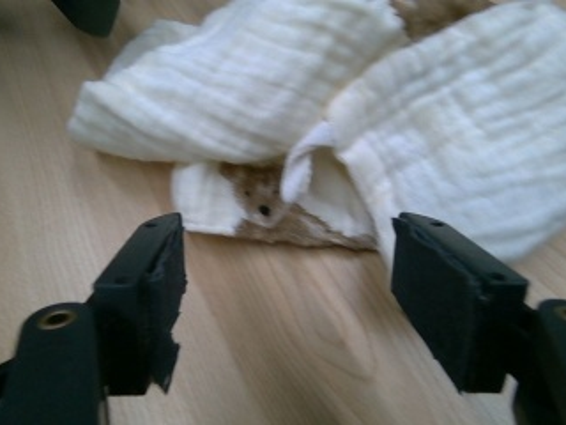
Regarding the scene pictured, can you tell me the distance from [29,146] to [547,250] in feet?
0.754

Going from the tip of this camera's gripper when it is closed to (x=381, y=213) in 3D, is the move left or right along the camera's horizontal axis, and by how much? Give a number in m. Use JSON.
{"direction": "right", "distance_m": 0.030}

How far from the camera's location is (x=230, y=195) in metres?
0.154

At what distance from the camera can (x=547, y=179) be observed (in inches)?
5.25

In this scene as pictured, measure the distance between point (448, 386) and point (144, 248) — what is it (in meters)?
0.104

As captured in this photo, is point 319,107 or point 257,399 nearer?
point 257,399

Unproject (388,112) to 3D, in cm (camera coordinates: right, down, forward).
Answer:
(3.8, -3.6, 14.1)

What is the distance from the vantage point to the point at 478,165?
0.420 feet

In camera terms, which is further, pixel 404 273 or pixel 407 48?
pixel 407 48

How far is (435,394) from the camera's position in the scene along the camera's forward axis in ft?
0.401

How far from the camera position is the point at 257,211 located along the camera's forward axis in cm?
15.0

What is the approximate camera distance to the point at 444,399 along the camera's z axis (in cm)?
12.1

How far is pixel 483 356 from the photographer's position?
0.072 m

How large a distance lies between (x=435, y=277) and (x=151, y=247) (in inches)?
2.33

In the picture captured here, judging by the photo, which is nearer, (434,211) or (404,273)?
(404,273)

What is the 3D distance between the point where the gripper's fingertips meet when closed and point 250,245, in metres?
0.041

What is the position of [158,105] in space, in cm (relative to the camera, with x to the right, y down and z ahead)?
(-4.9, -4.2, 14.6)

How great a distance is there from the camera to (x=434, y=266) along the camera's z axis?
0.271 feet

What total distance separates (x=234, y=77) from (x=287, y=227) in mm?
59

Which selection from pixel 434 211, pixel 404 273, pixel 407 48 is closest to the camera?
pixel 404 273

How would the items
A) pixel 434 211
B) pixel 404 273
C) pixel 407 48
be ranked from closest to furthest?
1. pixel 404 273
2. pixel 434 211
3. pixel 407 48

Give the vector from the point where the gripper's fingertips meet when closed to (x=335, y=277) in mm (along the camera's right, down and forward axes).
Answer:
(18, 17, 30)

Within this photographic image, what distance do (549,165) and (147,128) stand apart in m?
0.143

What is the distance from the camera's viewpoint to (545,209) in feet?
0.433

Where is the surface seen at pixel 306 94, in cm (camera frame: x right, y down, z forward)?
(0.8, -4.3, 14.0)

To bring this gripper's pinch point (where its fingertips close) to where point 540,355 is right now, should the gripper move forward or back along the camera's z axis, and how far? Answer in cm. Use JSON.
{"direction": "back", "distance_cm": 5.0}
